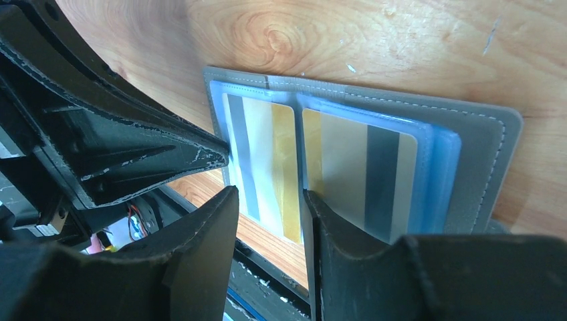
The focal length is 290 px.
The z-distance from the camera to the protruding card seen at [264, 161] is 16 cm.
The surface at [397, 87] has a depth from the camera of 11 cm.
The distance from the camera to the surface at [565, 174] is 8 cm.
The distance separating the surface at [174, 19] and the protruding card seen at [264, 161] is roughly 11 cm.
